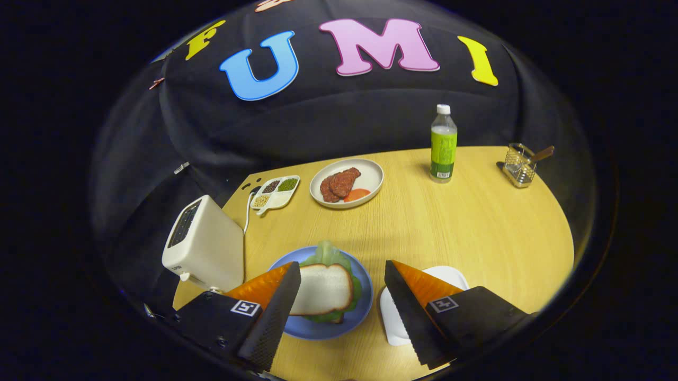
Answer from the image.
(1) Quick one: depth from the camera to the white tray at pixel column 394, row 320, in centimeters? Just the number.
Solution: 18.5
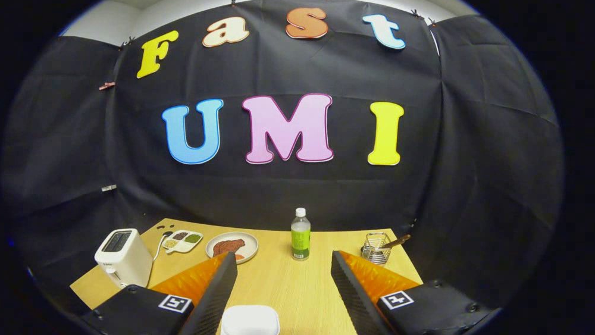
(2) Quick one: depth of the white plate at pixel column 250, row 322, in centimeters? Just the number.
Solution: 31.0
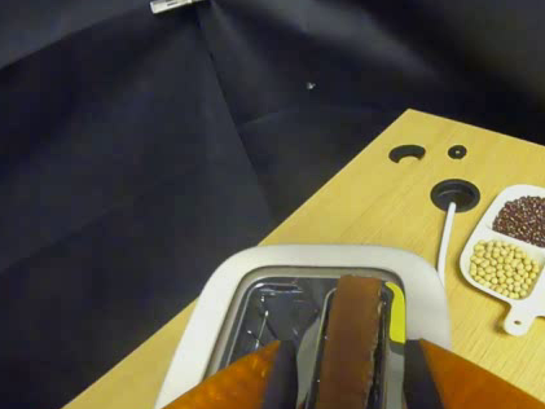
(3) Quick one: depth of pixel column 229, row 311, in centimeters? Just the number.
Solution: 20.0
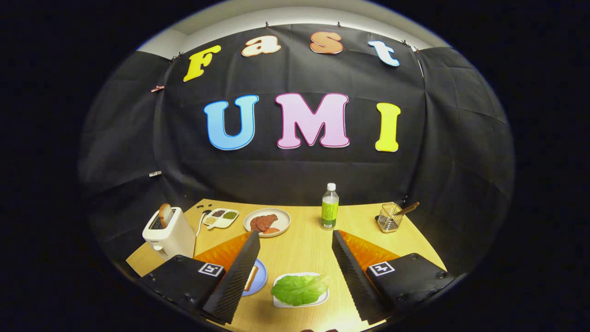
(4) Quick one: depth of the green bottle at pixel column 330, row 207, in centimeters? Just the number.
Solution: 51.5
